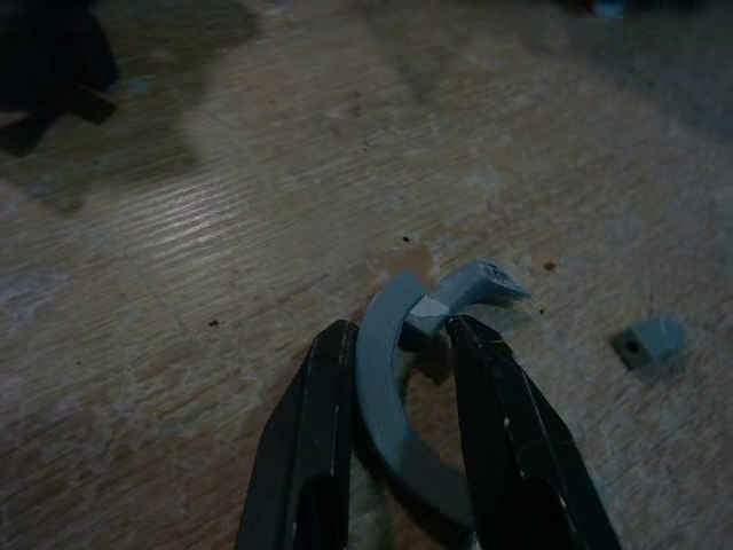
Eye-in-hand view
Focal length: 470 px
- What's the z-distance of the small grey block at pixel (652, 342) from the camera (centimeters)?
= 12.3
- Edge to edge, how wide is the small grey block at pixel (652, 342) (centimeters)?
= 1.2
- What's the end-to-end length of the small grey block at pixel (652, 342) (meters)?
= 0.018
